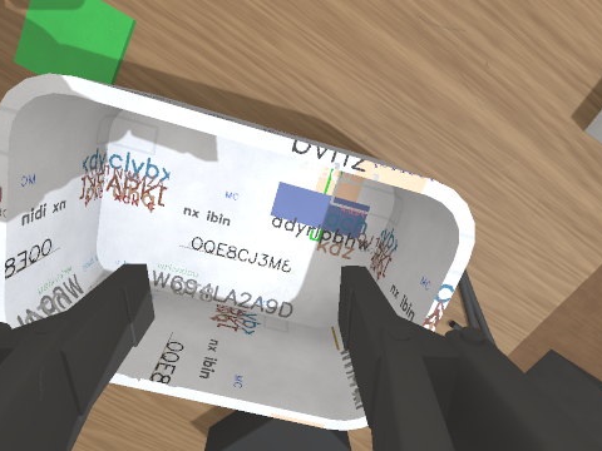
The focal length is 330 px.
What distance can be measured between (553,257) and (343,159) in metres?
0.220

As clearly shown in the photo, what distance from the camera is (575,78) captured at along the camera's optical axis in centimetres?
22.5

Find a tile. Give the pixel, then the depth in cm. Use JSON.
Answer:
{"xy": [74, 39], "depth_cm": 18.9}

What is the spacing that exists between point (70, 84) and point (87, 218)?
4.40 inches

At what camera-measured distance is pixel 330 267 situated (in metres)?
0.250

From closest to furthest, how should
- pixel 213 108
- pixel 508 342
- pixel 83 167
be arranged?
pixel 83 167 < pixel 213 108 < pixel 508 342

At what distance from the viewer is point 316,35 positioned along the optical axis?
0.670 ft

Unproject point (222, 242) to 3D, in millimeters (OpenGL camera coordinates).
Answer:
(-59, -13, -237)

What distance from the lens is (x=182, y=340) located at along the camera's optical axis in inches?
7.99

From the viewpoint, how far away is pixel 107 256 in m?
0.234

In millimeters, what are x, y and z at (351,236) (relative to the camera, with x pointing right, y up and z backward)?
(36, -8, -243)

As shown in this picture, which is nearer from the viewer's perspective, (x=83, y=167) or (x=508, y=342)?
(x=83, y=167)

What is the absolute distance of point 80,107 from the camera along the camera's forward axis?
15.9 cm

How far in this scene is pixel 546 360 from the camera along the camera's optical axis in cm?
141.9

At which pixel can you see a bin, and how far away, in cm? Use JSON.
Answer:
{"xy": [212, 241], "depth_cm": 23.6}

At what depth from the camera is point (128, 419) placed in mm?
285

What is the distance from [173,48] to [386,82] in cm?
13.7

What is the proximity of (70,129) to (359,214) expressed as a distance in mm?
185

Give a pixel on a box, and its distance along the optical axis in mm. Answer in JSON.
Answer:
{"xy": [271, 435], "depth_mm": 256}

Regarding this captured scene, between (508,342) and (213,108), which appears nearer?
(213,108)
